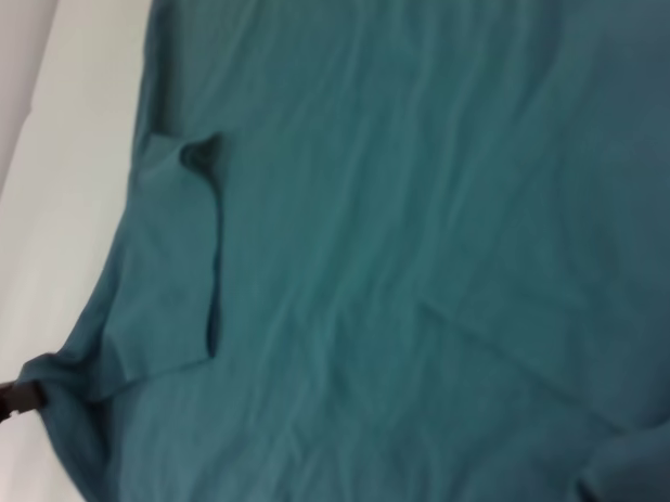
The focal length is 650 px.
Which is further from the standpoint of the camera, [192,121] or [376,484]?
[192,121]

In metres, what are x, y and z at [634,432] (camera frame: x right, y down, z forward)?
(0.093, 0.056, 0.204)

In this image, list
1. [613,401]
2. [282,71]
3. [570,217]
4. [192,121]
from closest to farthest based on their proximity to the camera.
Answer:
[613,401] < [570,217] < [282,71] < [192,121]

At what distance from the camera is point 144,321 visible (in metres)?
0.445

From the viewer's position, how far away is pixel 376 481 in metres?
0.273

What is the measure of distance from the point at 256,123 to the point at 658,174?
269mm

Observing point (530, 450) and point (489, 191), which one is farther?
point (489, 191)

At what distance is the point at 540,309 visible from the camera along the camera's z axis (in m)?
0.239

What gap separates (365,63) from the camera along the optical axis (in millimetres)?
361

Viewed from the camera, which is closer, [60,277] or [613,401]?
[613,401]

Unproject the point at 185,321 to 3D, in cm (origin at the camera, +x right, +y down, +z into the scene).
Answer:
(-9.4, 4.4, 41.4)

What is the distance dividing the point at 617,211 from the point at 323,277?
0.497ft

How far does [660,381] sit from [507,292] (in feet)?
0.211

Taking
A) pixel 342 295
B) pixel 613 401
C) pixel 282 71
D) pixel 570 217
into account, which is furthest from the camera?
pixel 282 71

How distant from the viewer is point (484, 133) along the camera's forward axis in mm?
284

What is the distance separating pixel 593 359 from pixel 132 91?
515 mm

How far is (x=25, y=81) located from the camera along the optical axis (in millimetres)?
905

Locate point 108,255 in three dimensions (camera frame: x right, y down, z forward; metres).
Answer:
(-0.172, 0.003, 0.504)

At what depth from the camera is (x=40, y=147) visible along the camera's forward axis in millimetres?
786

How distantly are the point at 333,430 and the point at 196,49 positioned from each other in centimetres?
34.9

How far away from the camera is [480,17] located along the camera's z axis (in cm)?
30.6

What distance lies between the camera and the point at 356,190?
0.337 m

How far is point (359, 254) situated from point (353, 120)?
3.14 inches
